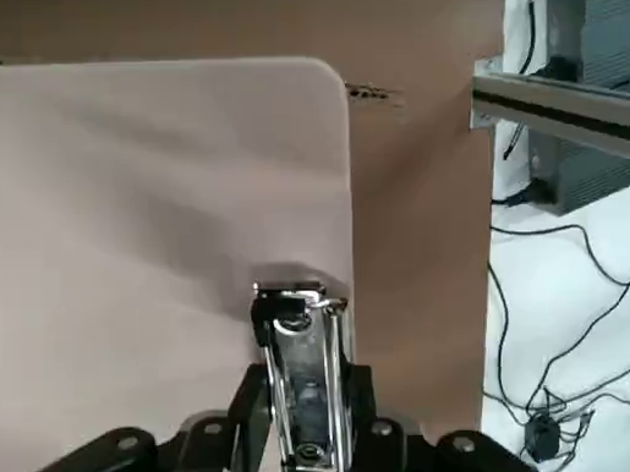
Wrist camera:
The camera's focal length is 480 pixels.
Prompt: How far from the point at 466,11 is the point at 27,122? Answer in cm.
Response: 46.1 cm.

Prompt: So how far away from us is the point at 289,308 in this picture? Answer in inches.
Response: 5.8 in.

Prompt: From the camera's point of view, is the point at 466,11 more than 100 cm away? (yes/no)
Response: No.

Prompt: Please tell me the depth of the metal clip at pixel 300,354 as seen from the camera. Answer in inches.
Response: 6.0 in.

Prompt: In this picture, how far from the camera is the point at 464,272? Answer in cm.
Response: 63.4 cm.

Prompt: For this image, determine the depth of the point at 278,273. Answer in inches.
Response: 6.1 in.

